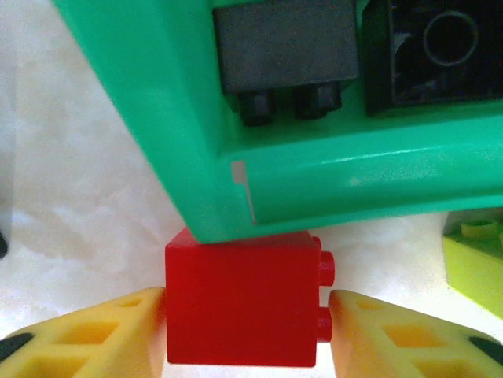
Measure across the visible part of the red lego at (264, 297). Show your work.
Real span ~ 4.0 cm
Edge pixels: (165, 296), (318, 299)
Apparent span = sqrt((318 - 165)**2 + (299 - 296)**2) = 153 px
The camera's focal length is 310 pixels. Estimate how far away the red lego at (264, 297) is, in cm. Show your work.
Distance = focal length * real span / apparent span = 310 * 4.0 / 153 = 8.1 cm
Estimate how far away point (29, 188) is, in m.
0.11
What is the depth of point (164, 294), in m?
0.09
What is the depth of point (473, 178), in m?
0.07
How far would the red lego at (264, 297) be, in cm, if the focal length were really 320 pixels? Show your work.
Distance = focal length * real span / apparent span = 320 * 4.0 / 153 = 8.4 cm
